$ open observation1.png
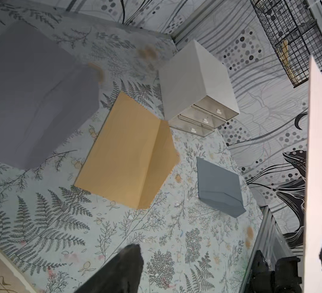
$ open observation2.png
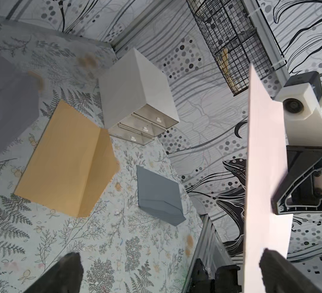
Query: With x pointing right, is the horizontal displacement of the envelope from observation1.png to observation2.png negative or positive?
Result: Negative.
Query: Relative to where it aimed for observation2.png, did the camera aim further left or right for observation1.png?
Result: Left.
